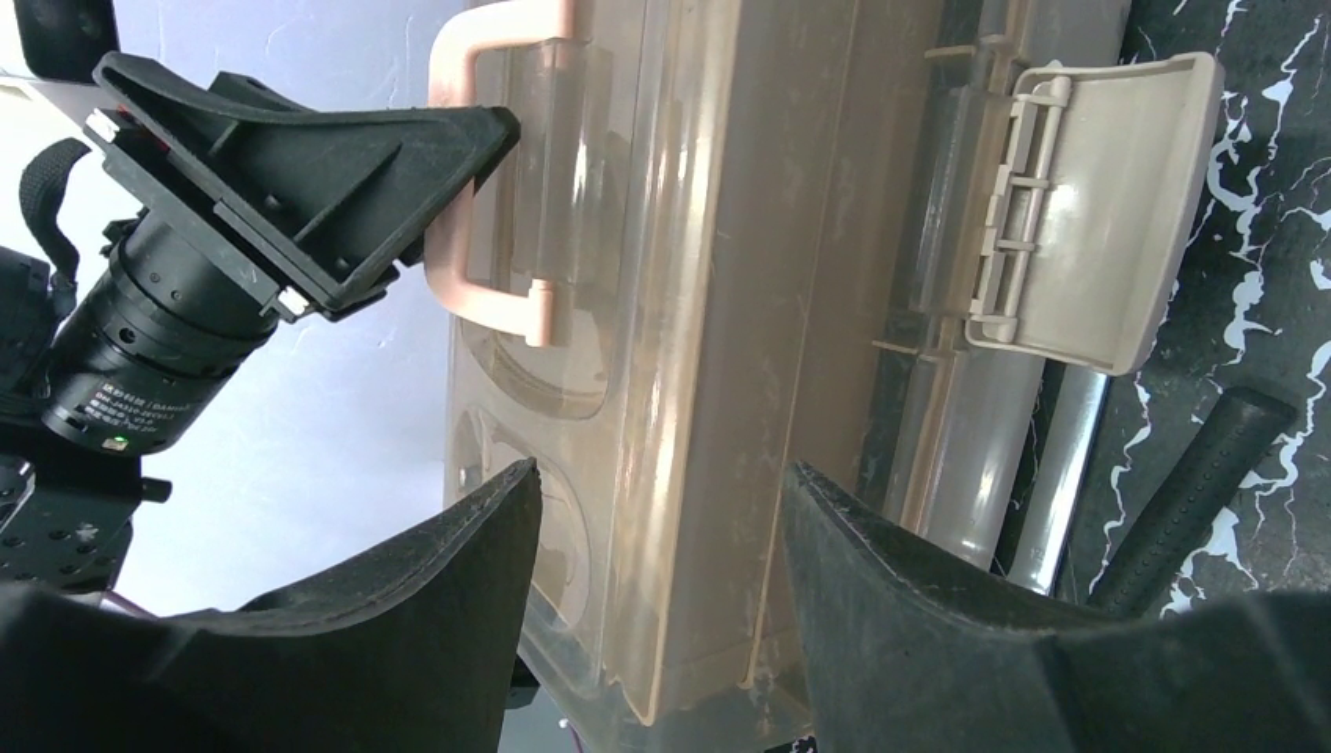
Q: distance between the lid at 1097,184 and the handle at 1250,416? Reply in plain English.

Just about 11.5 centimeters.

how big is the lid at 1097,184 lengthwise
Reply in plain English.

Around 8.7 centimeters, longest side.

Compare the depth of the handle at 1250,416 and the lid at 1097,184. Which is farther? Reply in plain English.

The handle is further.

